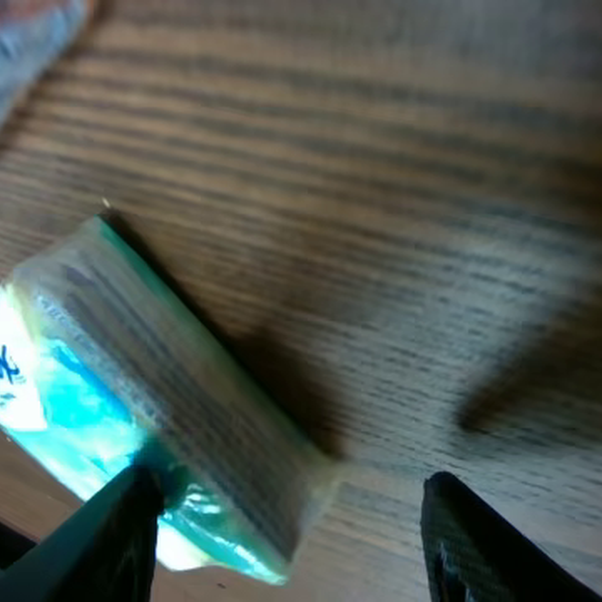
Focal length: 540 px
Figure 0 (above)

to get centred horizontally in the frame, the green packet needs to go right.
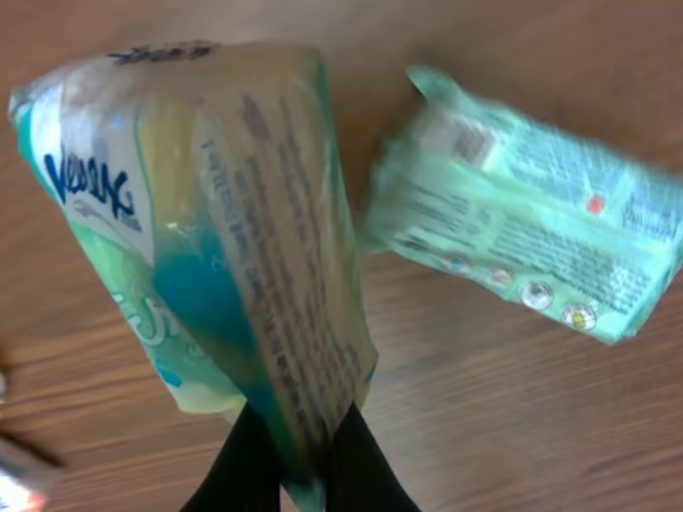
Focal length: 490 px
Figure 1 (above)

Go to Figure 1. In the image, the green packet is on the right.
